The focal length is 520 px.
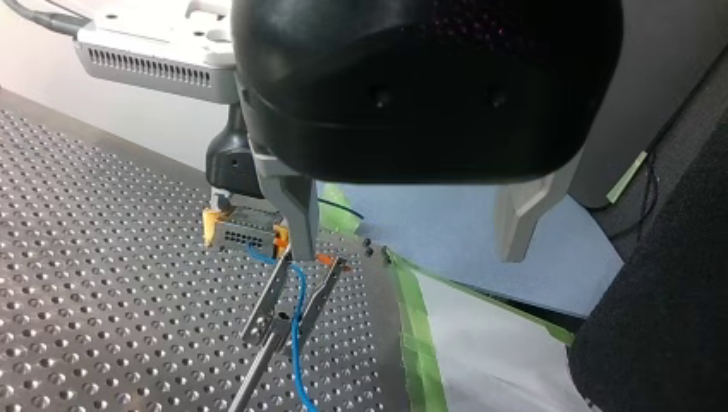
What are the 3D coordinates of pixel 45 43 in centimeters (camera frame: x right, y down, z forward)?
(-64.2, -35.4, 103.4)

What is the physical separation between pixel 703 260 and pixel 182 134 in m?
0.991

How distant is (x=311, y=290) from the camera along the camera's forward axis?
0.556 metres

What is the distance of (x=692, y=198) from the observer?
0.698m

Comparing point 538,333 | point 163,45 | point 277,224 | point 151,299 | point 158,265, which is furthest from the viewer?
point 538,333

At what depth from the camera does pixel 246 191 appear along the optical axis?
364 mm

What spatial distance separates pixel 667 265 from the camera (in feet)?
2.274

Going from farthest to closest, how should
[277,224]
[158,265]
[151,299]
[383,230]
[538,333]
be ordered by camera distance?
1. [383,230]
2. [538,333]
3. [158,265]
4. [151,299]
5. [277,224]

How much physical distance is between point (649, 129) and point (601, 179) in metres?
0.145

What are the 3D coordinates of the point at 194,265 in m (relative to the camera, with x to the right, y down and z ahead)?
(-0.167, 0.041, 0.498)

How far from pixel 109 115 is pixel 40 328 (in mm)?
885

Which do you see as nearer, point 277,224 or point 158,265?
point 277,224

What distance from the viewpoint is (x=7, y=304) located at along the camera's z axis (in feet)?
1.160

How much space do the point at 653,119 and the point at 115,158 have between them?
1.032 metres

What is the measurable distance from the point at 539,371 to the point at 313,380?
0.380 meters

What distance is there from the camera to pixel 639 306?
2.310 feet

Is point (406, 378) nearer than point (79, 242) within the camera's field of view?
No

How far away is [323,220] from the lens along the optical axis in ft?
2.481

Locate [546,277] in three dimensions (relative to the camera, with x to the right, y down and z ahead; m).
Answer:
(0.309, 0.096, 0.913)

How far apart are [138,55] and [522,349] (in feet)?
2.008

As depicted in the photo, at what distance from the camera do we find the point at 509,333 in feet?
2.384

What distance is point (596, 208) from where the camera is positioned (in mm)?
1204

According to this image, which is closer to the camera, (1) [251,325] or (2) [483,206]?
(1) [251,325]
